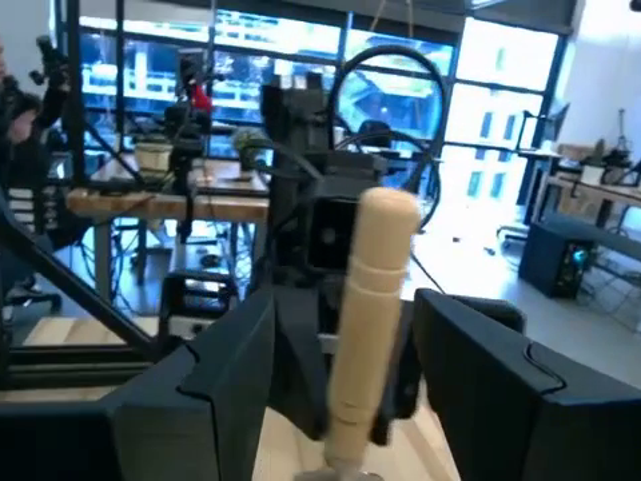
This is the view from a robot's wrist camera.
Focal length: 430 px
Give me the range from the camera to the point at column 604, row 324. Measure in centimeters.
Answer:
Approx. 297.7 centimeters
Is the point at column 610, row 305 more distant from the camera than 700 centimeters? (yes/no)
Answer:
No
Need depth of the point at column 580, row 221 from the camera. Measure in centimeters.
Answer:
Approx. 348.3 centimeters
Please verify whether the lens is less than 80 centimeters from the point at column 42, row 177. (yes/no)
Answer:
No
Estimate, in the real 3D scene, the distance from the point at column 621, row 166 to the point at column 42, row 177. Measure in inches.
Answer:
Approx. 153.4 inches
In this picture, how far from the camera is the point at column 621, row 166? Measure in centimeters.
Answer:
Approx. 344.8 centimeters
